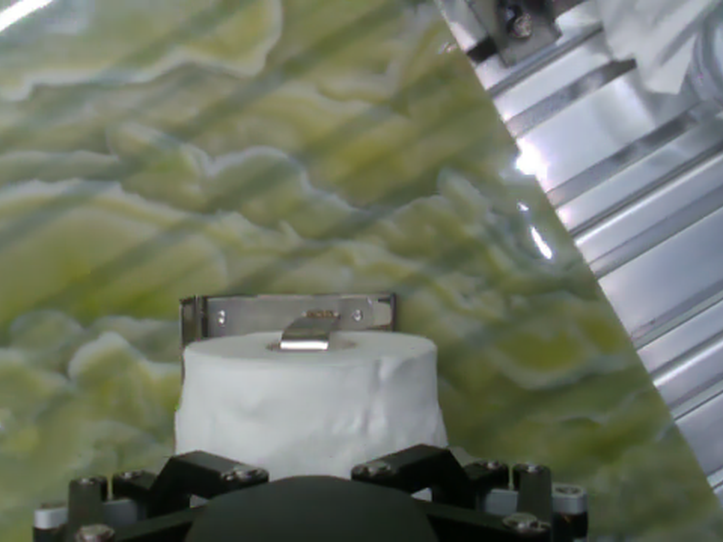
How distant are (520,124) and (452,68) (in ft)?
0.138

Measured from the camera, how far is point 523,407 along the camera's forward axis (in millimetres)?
335

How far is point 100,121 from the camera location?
0.318 m

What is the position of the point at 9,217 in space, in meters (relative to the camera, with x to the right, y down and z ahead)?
(-0.168, -0.026, 0.317)

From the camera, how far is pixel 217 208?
323 millimetres

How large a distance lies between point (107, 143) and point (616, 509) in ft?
0.991

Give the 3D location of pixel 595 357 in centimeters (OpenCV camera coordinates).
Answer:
(11.3, 4.2, 33.7)

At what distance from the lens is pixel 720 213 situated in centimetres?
34.0

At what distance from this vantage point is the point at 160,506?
166mm

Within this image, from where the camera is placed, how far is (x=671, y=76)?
12.96 inches

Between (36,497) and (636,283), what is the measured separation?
307 mm

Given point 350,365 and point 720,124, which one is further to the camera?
point 720,124

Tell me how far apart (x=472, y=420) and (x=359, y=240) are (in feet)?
0.338

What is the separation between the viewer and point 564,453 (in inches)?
13.27

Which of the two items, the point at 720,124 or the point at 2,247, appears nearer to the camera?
the point at 2,247

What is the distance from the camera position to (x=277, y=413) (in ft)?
0.704

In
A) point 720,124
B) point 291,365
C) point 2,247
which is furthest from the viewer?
point 720,124

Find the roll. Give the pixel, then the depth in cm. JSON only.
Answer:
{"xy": [311, 395], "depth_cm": 21.5}
